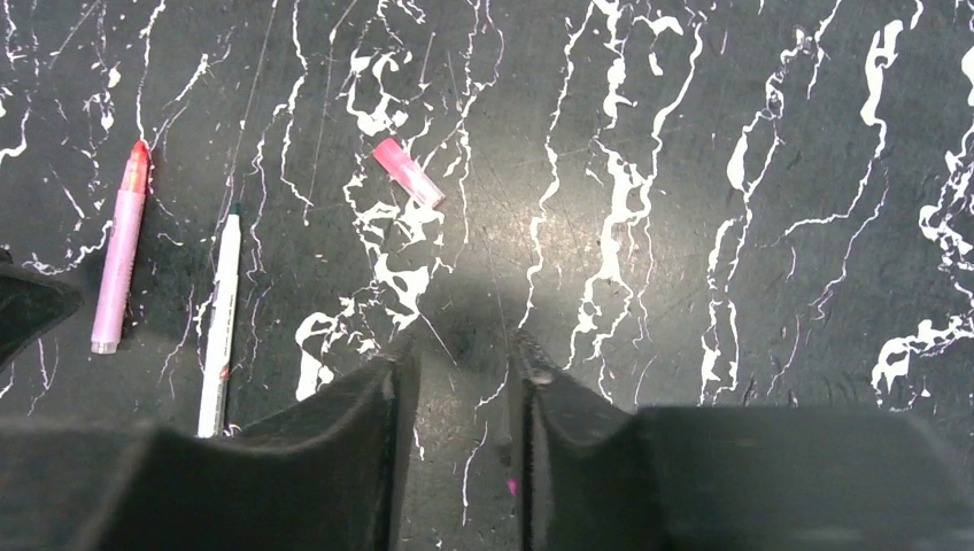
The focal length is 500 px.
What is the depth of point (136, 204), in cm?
24.2
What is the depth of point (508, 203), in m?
0.247
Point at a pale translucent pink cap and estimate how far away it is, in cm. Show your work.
Location: (391, 155)
Edges: (379, 143), (436, 205)
Apparent size = √((436 − 379)² + (205 − 143)²) = 84 px
True size ≈ 3.9 cm
Depth = focal length × true size / apparent size = 500 × 3.9 / 84 = 23.2 cm
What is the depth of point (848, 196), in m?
0.245
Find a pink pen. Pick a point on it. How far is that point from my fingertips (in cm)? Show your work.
Where the fingertips would meet: pixel (461, 339), depth ≈ 14.9 cm
Pink pen: pixel (130, 200), depth ≈ 24.1 cm
Ahead = object depth − fingertip depth = 24.1 − 14.9 = 9.2 cm
Right of the fingertips ≈ -16.7 cm
Down from the fingertips ≈ -5.7 cm
Distance = √(ahead² + right² + down²) = √(9.2² + (-16.7)² + (-5.7)²) = 19.9 cm
